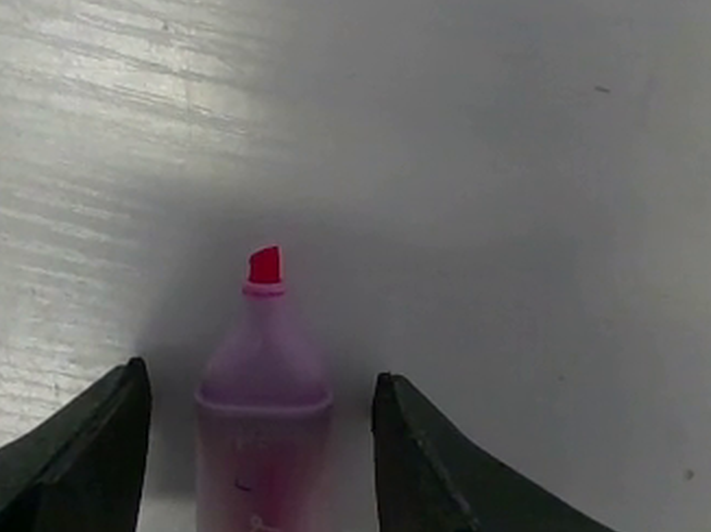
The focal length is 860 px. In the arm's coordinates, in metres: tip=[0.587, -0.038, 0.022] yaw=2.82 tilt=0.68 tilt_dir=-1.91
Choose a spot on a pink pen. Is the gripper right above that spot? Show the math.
Pink pen: at (262, 393)
Where the gripper would land: (261, 390)
Offset right in the image ≈ 0.001 m
Offset up in the image ≈ 0.001 m
Image right, in the arm's axes = (cos(yaw), sin(yaw)) = (cos(2.82), sin(2.82)) = (-0.949, 0.316)
Image up, in the arm's axes = (-sin(yaw), cos(yaw)) = (-0.316, -0.949)
Move = offset right * image right + offset up * image up = 0.001 * (-0.949, 0.316) + 0.001 * (-0.316, -0.949) = (-0.001, -0.001) m
Target = tip + move = (0.587, -0.038) + (-0.001, -0.001) = (0.586, -0.039) m
Length of the move = sqrt((-0.001)^2 + (-0.001)^2) = 0.001 m
Lined up (within 0.02 m)? 0.001 < 0.02, so yes
